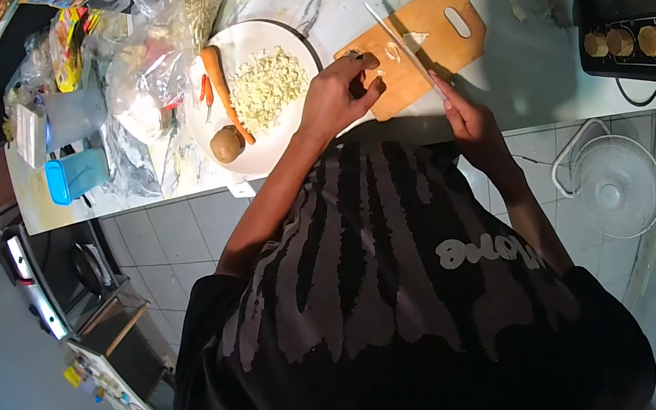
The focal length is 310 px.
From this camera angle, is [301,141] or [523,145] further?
[523,145]

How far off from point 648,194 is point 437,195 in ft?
4.12

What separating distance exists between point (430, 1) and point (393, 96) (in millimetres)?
165

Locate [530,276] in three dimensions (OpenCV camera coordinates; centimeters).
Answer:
(14.7, 5.8, 19.1)

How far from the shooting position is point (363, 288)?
21.7 cm

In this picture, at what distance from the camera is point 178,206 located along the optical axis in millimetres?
1822

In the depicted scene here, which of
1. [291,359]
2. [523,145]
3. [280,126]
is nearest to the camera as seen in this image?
[291,359]

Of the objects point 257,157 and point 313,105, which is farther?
point 257,157

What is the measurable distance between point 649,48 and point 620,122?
157.9 cm

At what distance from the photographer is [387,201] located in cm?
29.9

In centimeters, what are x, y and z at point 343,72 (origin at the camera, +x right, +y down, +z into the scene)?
(1.6, -17.5, 38.5)

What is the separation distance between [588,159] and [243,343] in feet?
5.20

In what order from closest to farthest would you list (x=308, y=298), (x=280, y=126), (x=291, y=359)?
(x=291, y=359), (x=308, y=298), (x=280, y=126)

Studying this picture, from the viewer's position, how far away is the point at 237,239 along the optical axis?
427 mm

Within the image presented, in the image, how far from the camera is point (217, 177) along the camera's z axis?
569 millimetres

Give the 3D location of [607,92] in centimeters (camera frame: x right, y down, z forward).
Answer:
(52.7, -21.1, 38.1)

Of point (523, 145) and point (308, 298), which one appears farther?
point (523, 145)

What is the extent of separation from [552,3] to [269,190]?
22.43 inches

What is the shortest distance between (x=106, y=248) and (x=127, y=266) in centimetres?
26.2

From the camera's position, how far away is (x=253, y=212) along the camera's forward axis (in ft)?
1.44

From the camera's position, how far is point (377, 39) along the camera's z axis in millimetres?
414

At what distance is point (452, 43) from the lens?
399mm

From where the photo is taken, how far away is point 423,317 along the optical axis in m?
0.18
